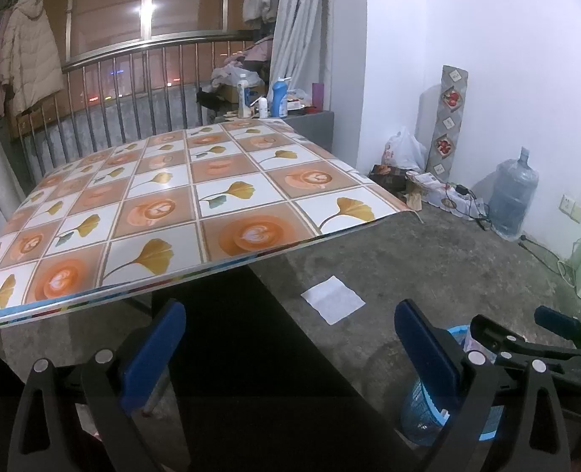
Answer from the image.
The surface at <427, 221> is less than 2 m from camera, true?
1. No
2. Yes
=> 2. Yes
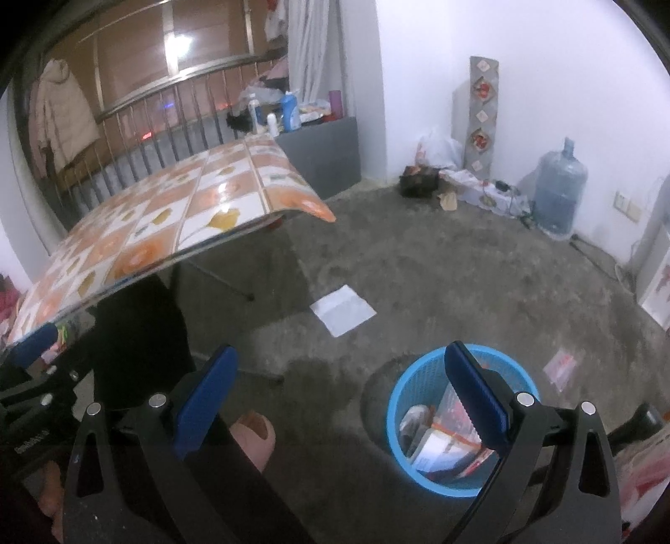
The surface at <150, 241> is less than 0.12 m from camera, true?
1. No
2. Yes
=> 1. No
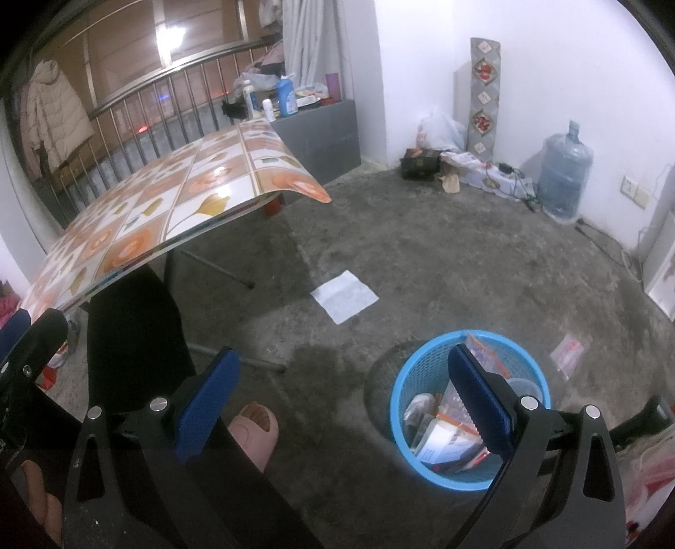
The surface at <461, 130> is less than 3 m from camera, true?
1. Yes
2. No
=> 1. Yes
